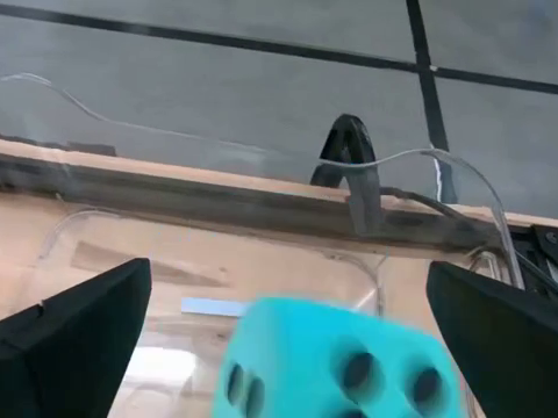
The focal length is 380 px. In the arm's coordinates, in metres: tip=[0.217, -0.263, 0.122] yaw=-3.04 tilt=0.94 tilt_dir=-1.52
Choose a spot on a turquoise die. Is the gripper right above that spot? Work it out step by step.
Turquoise die: at (321, 361)
Spot straight below the gripper: (271, 325)
Error right in the image ≈ 0.018 m
Error up in the image ≈ -0.014 m
Image right, in the arm's axes = (cos(yaw), sin(yaw)) = (cos(-3.04), sin(-3.04)) = (-0.995, -0.101)
Image up, in the arm's axes = (-sin(yaw), cos(yaw)) = (0.101, -0.995)
Move = error right × image right + error up × image up = 0.018 × (-0.995, -0.101) + (-0.014) × (0.101, -0.995) = (-0.019, 0.012) m
New position = tip + move = (0.217, -0.263) + (-0.019, 0.012) = (0.198, -0.251) m
Distance to move = √((-0.019)² + 0.012²) = 0.022 m
Lined up (within 0.02 m)? 0.022 ≥ 0.02, so no
